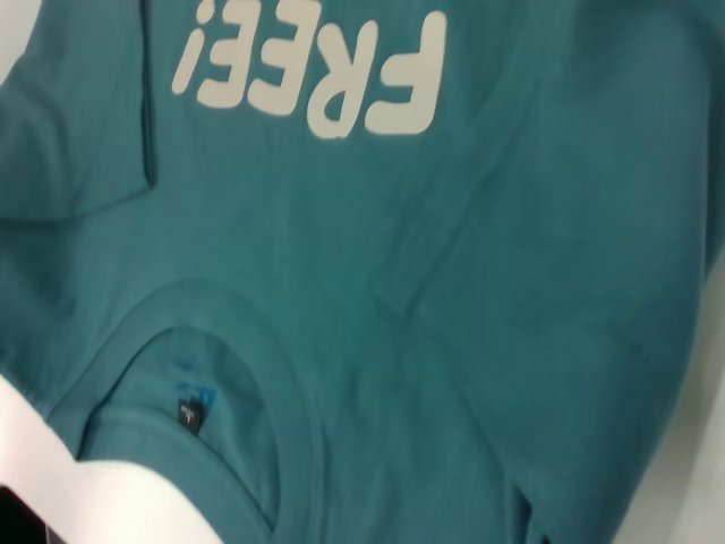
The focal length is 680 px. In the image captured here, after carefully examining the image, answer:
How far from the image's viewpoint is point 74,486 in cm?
40.6

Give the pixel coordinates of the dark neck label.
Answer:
(190, 416)

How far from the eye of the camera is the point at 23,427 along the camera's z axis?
1.457 ft

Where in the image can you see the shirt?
[453, 285]
